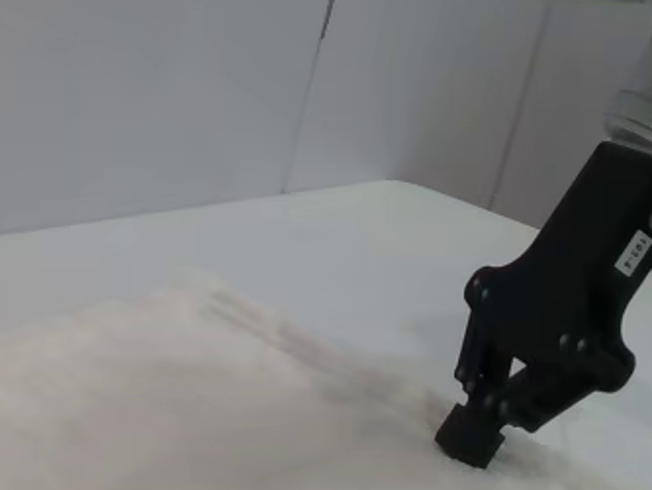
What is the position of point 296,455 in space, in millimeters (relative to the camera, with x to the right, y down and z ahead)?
(-11, 81, 467)

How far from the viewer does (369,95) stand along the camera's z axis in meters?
0.905

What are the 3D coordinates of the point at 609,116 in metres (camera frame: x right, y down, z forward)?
(0.118, -0.054, 0.495)

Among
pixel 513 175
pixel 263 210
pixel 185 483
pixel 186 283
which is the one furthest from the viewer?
pixel 513 175

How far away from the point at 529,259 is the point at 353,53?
0.399 metres

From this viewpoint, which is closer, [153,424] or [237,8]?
[153,424]

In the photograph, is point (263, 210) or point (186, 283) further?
point (263, 210)

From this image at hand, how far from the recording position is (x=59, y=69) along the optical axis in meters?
0.620

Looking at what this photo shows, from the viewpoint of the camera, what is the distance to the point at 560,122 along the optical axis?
4.165 feet

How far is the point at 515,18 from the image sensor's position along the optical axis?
1.076 m

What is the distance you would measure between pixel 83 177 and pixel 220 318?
0.150m

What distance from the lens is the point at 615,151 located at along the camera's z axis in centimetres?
48.6

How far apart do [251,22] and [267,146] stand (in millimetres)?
101

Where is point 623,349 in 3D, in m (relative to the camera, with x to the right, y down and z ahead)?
(0.114, 0.040, 0.460)

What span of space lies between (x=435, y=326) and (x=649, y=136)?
8.89 inches

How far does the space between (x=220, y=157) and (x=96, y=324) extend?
0.266m

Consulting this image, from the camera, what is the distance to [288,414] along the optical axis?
0.499 meters

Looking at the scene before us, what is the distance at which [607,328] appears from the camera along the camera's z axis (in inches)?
18.24

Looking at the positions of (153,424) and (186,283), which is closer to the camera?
(153,424)

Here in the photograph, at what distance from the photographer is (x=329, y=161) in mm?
892

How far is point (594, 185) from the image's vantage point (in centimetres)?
48.7

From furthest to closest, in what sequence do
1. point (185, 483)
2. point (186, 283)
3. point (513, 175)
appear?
point (513, 175) → point (186, 283) → point (185, 483)

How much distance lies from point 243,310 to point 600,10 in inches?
31.41
